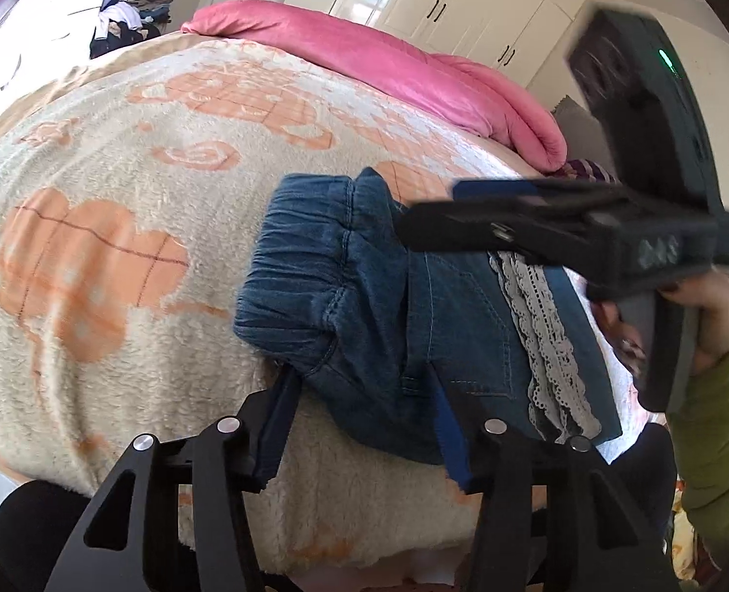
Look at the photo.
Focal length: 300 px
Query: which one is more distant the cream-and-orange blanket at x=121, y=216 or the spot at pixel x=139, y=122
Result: spot at pixel x=139, y=122
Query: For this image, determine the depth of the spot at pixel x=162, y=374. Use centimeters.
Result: 9.6
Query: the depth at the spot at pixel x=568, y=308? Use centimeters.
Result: 26.3
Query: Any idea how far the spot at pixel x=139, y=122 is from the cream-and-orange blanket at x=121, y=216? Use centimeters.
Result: 14.0
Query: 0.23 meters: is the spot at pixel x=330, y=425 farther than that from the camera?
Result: nope
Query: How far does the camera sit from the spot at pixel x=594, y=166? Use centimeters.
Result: 102.7
